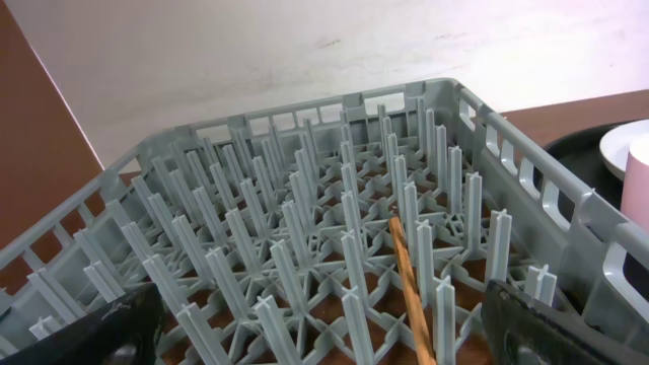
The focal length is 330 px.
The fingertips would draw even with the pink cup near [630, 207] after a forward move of 0.163 m.
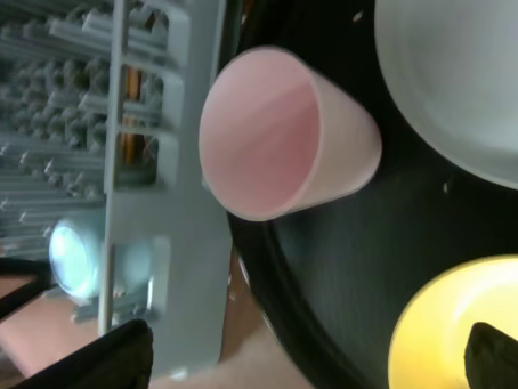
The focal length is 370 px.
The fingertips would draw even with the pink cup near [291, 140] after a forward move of 0.139 m.
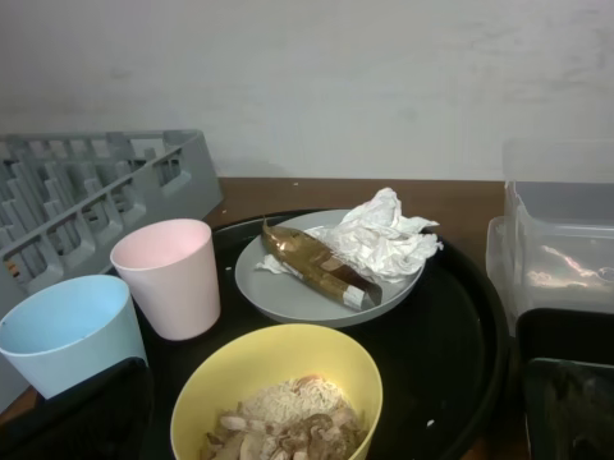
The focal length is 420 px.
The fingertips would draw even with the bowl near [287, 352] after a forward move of 0.159 m.
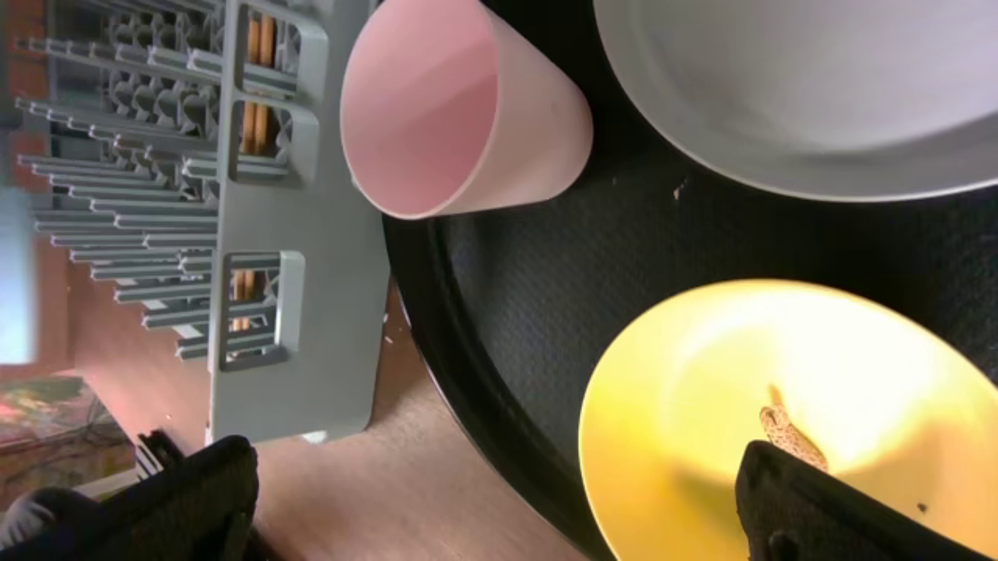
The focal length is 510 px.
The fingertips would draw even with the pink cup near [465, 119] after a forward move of 0.150 m.
